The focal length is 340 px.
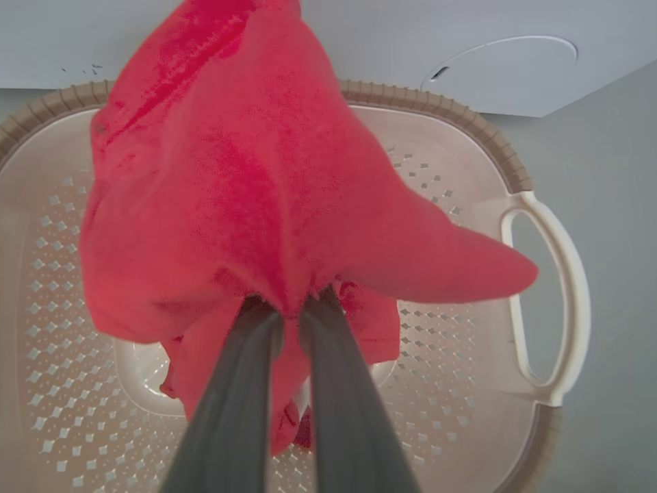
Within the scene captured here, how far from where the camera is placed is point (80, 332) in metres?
0.209

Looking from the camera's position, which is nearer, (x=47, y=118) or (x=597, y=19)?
(x=47, y=118)

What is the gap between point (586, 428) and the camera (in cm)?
37.9

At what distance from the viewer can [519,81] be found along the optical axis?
28.9cm

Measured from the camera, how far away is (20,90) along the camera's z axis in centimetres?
26.6

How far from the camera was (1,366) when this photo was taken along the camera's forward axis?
149 millimetres

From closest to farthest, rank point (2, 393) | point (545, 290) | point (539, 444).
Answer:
point (2, 393) < point (539, 444) < point (545, 290)

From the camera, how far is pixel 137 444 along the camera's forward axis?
0.698 feet

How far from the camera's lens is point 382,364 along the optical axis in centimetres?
30.8

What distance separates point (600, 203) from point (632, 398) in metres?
0.226

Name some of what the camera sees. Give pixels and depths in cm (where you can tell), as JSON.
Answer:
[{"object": "bunched red garment", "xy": [246, 192]}, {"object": "basket", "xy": [443, 109], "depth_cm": 19.9}]

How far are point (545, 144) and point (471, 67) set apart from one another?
8.03 inches

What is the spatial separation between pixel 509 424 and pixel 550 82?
0.272m

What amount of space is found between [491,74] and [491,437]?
26.5cm

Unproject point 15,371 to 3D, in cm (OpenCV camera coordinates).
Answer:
(-16.2, 6.6, 15.8)

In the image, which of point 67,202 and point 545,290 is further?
point 545,290

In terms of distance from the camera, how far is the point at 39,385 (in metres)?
0.171

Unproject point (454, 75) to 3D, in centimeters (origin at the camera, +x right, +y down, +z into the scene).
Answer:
(10.2, -13.9, 27.7)
